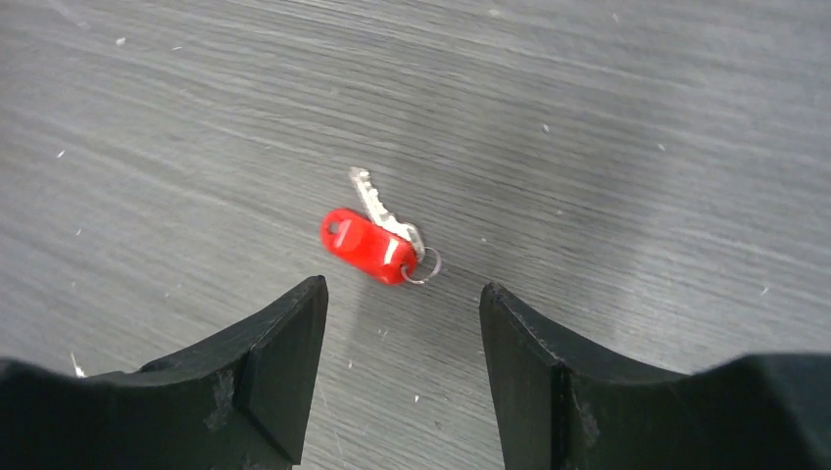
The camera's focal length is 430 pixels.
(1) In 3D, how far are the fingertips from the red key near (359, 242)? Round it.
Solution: Distance is 5 centimetres.
